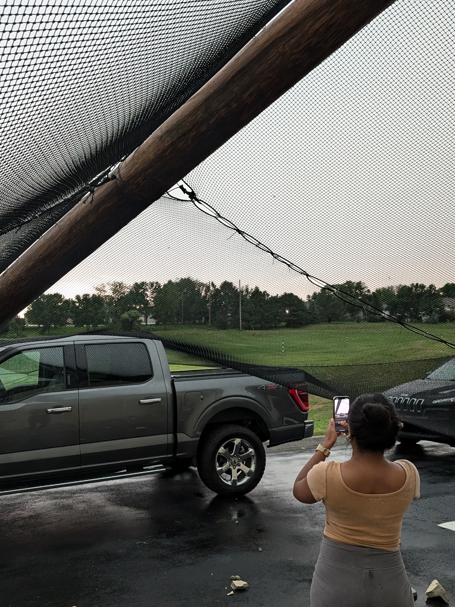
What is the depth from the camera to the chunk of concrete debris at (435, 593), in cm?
416.8
